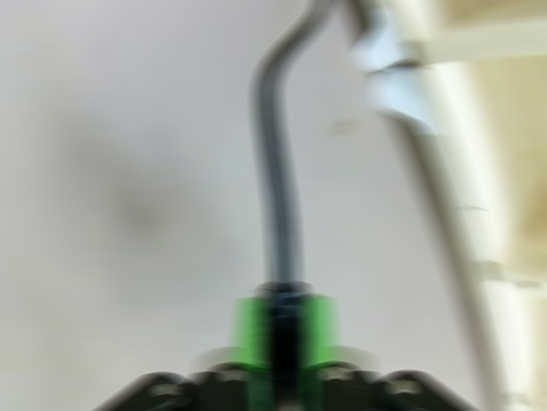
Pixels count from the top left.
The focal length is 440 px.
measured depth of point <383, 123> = 13.6 inches
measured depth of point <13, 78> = 9.4 inches
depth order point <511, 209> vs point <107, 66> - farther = point <511, 209>
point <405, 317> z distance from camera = 15.3 inches
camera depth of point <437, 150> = 12.2 inches
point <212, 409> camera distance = 3.6 inches
